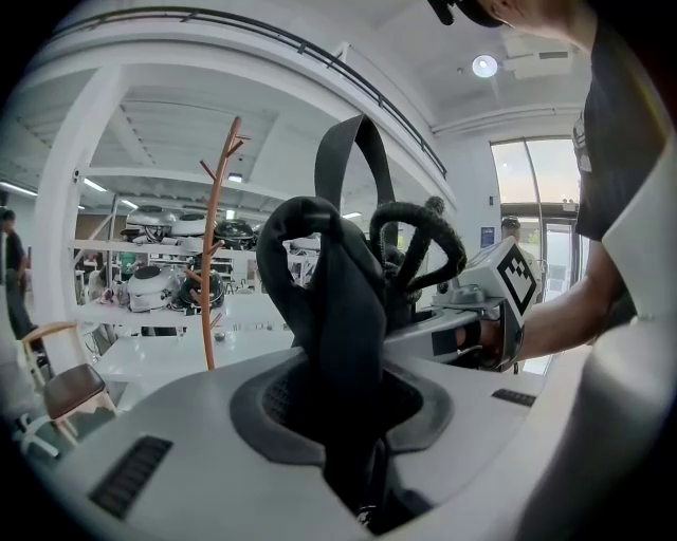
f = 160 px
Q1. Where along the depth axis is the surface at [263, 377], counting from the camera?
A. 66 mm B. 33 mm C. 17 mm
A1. A

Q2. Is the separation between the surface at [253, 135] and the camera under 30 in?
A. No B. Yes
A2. A

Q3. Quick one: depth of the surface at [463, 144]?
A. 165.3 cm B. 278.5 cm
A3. B

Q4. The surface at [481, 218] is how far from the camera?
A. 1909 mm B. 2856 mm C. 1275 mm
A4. B

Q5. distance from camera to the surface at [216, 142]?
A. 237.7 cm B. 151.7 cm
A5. B

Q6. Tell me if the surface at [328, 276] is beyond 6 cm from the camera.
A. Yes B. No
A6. A

